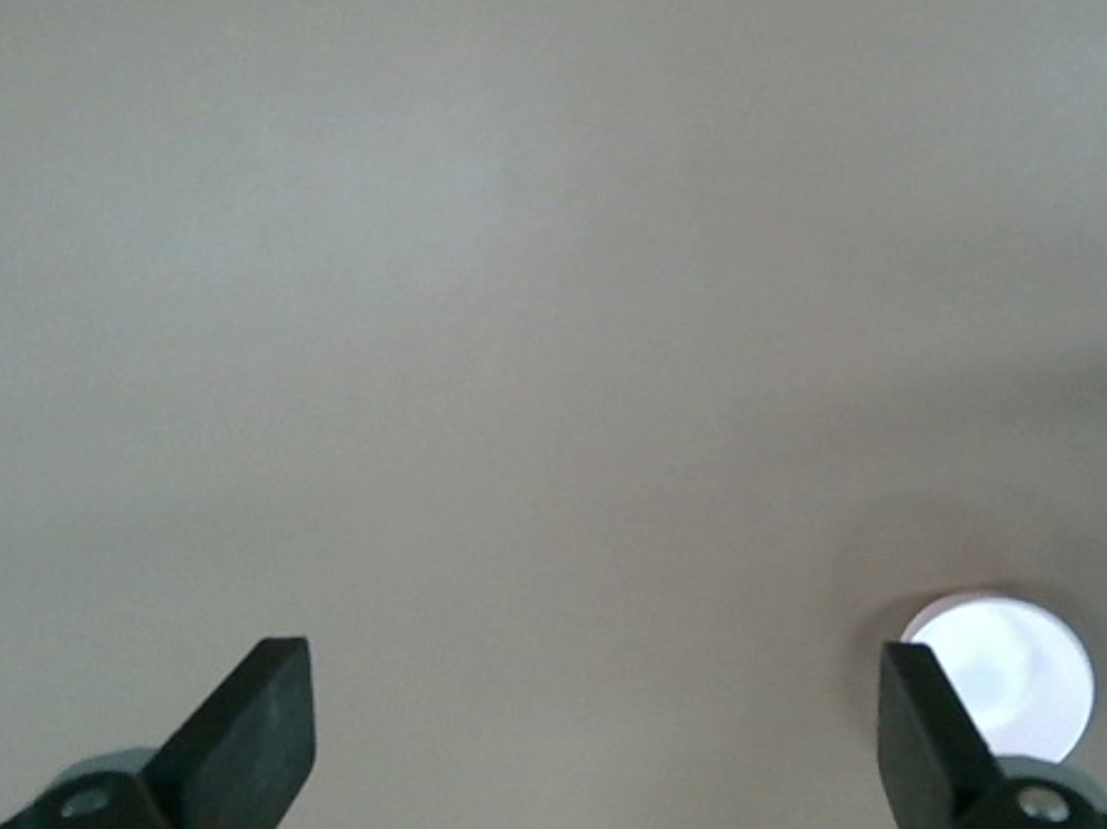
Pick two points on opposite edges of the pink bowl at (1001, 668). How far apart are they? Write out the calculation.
Real size ≈ 11.7 cm
Edge pixels: (955, 595), (1077, 743)
Apparent size = sqrt((1077 - 955)^2 + (743 - 595)^2) = 192 px
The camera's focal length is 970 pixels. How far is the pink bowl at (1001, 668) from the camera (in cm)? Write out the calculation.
Distance = focal length * real size / apparent size = 970 * 11.7 / 192 = 59.1 cm
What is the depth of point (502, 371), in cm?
60.3
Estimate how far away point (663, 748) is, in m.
0.629
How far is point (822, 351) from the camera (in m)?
0.589
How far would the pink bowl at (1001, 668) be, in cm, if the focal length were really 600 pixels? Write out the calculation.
Distance = focal length * real size / apparent size = 600 * 11.7 / 192 = 36.6 cm
